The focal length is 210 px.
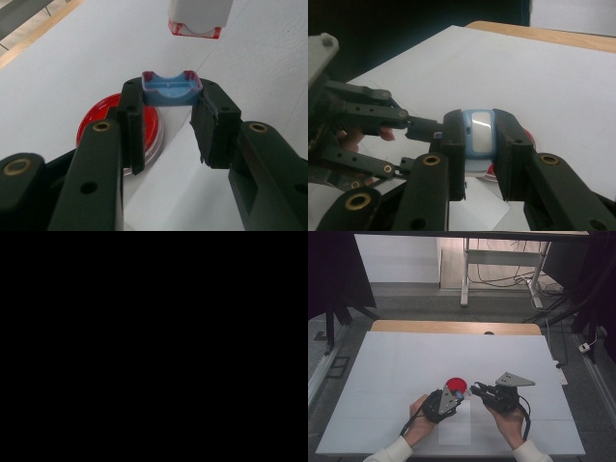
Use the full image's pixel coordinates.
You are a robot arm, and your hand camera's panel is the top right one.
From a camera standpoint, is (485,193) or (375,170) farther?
(485,193)

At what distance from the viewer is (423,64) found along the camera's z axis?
0.46 meters

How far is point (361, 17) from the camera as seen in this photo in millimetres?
778

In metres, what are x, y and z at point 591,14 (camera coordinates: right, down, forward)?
(0.878, -0.683, 1.423)

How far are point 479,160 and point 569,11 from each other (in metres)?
1.76

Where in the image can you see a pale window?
(478, 132)

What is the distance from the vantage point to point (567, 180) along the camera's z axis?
0.06m

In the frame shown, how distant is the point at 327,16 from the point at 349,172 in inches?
32.46

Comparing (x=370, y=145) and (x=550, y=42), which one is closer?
(x=370, y=145)

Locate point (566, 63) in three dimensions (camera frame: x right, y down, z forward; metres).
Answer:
(0.179, -0.090, 0.359)

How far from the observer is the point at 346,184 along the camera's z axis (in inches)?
5.08

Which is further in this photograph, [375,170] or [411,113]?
[411,113]

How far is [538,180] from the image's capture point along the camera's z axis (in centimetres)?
6.6

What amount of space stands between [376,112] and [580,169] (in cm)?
20.3

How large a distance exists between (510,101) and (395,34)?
2.386 ft

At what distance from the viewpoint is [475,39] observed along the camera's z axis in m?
0.51

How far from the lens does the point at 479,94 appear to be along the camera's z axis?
0.34m

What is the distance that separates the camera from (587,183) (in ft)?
0.67
